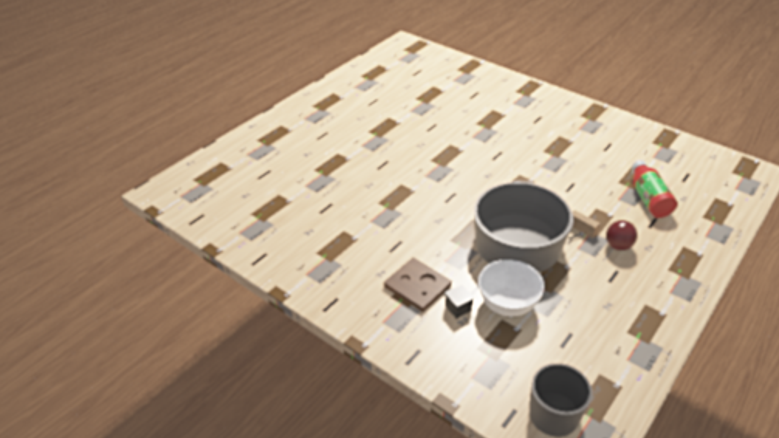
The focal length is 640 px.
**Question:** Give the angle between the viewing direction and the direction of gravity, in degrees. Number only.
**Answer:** 48

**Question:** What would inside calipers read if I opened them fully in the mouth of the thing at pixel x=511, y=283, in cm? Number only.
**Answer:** 10.1

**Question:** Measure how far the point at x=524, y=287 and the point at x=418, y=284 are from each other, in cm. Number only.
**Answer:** 17.9

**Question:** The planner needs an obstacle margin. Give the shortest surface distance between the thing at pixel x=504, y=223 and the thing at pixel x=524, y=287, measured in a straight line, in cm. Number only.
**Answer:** 1.3

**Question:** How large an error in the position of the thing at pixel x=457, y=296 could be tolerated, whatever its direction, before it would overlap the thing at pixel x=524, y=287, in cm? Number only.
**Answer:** 1.1

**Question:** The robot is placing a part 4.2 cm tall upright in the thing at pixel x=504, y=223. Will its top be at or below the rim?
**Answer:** yes

